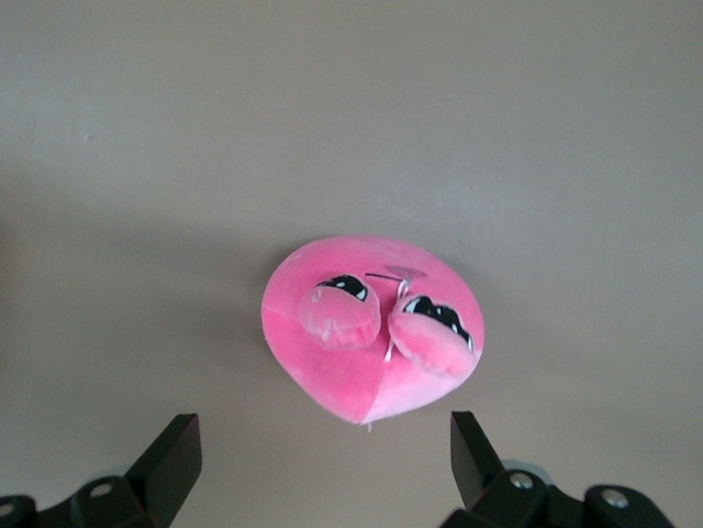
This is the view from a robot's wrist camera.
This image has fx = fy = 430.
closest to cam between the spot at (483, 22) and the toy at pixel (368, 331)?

The toy at pixel (368, 331)

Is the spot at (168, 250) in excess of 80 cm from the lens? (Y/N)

N

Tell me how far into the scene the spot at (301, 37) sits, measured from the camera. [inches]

16.1 in

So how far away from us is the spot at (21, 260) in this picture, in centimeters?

44.1 cm

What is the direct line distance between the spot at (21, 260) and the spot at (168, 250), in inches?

6.3 in

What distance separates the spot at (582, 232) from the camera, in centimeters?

41.4 cm

